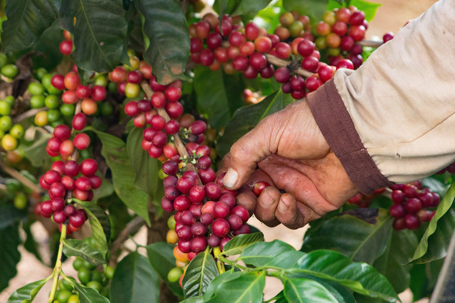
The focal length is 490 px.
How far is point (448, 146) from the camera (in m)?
0.39
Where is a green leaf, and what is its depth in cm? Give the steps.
Location: (122, 173)
Edge pixels: (90, 127), (149, 224)
Apparent span = sqrt((149 - 90)**2 + (224 - 127)**2) = 114 px
Actual span ~ 11.5 cm
Depth = focal length * actual span / apparent span = 490 * 11.5 / 114 = 49.4 cm
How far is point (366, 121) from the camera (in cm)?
41.1
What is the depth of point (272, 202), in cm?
43.6
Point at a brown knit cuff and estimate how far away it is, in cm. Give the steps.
Location: (345, 139)
Edge pixels: (317, 90), (373, 190)
Apparent span = sqrt((373 - 317)**2 + (190 - 90)**2) = 115 px
Actual span ~ 9.8 cm
Depth = focal length * actual span / apparent span = 490 * 9.8 / 115 = 41.8 cm
